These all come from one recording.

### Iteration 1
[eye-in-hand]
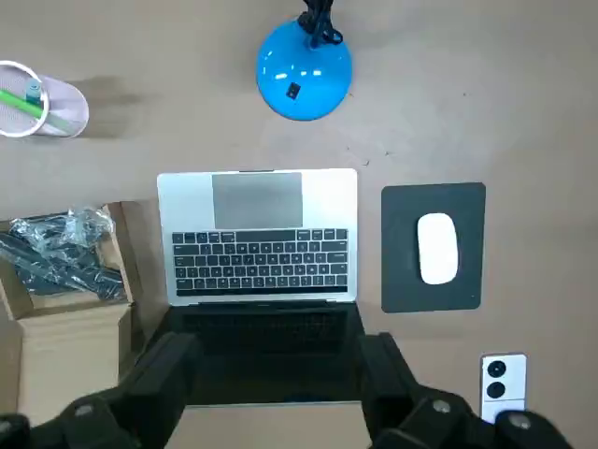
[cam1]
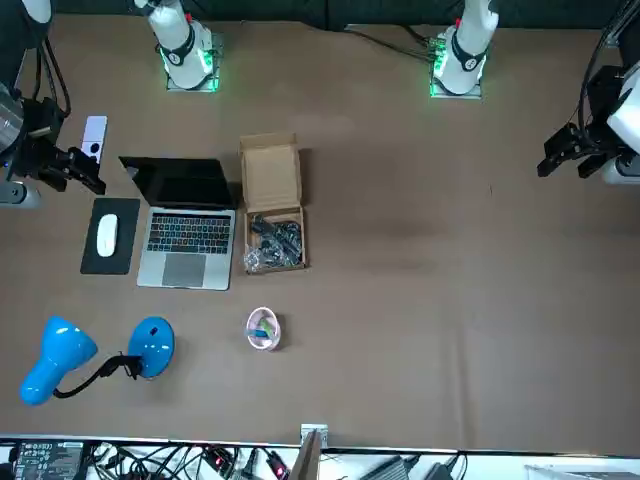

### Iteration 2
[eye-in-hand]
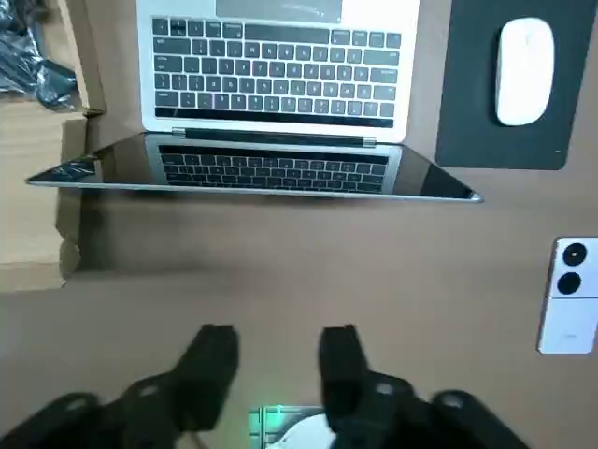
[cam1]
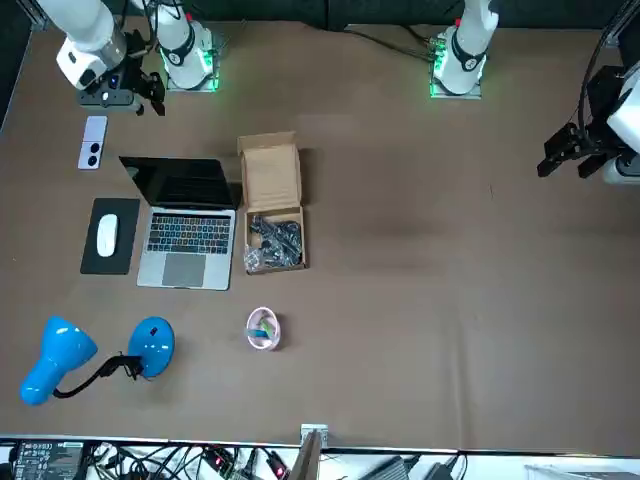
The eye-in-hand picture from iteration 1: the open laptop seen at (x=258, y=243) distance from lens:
56.8 centimeters
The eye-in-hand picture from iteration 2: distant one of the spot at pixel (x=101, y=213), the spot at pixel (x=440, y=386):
the spot at pixel (x=440, y=386)
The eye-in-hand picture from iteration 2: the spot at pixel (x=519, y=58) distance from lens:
39.0 centimeters
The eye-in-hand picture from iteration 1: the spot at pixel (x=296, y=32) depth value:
50.7 centimeters
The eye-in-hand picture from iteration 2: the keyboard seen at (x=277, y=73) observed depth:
40.4 centimeters
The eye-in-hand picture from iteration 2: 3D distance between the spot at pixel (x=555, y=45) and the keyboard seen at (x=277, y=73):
31.9 centimeters
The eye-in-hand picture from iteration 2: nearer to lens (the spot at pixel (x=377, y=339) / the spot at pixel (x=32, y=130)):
the spot at pixel (x=32, y=130)
